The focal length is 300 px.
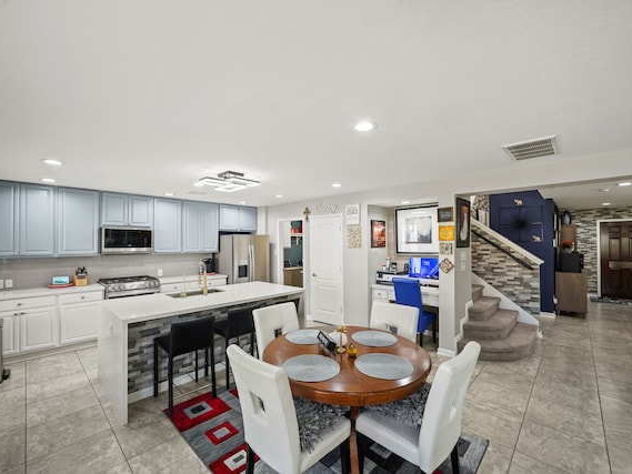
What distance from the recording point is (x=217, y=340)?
3.51m

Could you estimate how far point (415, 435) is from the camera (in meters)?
1.68

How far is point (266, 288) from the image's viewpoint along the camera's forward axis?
13.0 ft

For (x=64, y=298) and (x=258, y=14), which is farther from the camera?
(x=64, y=298)

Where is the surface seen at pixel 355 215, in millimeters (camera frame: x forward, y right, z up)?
(4961, 652, 348)

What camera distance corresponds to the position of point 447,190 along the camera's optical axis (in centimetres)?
395

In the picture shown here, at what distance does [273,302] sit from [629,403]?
144 inches

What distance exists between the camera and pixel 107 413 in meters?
2.62

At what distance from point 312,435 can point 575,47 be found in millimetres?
2209

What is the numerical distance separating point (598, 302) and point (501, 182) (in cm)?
634

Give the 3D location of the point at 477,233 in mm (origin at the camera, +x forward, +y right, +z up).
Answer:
(5730, 3037, 65)

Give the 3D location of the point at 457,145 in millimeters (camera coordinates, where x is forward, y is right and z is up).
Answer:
(2593, 1204, 780)

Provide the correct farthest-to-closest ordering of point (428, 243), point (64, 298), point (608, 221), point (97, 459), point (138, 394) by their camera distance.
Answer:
point (608, 221)
point (428, 243)
point (64, 298)
point (138, 394)
point (97, 459)

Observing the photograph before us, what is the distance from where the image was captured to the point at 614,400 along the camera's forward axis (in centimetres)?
283

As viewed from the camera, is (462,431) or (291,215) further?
(291,215)

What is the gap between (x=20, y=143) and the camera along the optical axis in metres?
2.47

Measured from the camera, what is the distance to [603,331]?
16.3ft

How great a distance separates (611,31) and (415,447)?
206cm

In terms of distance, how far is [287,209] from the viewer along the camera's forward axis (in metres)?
6.15

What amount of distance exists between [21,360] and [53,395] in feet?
4.71

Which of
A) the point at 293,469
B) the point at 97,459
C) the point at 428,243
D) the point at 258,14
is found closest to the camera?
the point at 258,14

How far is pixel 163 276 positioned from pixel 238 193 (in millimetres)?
2164

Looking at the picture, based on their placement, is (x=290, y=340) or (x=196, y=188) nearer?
(x=290, y=340)
